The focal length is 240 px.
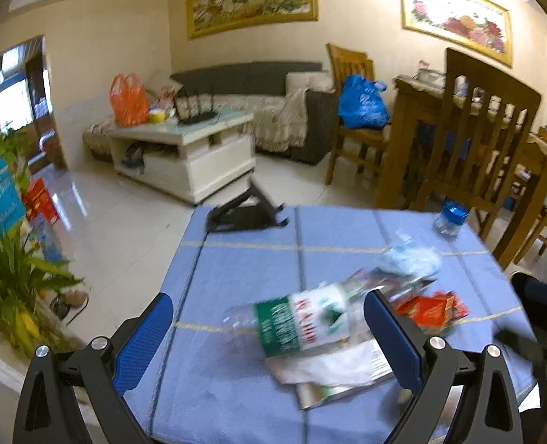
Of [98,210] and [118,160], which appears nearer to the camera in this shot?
[98,210]

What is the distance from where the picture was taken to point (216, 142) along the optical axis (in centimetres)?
139.2

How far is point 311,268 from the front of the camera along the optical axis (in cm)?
35.7

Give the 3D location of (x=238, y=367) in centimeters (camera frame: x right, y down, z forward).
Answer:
(-3.9, 16.8, 23.3)

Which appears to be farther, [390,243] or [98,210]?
[98,210]

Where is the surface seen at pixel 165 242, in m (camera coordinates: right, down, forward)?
(-0.543, 0.101, 1.098)

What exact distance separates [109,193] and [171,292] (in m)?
1.723

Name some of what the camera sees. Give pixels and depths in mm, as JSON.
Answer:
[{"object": "blue tablecloth", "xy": [235, 270], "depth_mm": 355}, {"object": "black phone stand", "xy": [242, 217], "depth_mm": 452}, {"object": "flat carton", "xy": [318, 395], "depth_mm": 189}, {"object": "red snack wrapper", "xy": [429, 309], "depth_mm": 230}, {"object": "blue-lidded jar", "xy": [451, 217], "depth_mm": 394}, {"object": "light blue face mask", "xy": [411, 258], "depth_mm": 302}]

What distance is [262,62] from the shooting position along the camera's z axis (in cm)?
213.6

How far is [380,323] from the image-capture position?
8.8 cm

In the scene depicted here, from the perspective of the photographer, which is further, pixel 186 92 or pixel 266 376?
pixel 186 92

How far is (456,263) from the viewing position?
0.349m

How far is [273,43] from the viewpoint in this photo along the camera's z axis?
207.8cm

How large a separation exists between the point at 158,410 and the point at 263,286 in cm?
22.6

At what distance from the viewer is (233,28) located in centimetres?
214.1

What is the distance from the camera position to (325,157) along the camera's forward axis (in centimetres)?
187.6

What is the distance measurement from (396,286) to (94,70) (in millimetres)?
3535

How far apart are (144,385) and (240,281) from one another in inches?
8.05
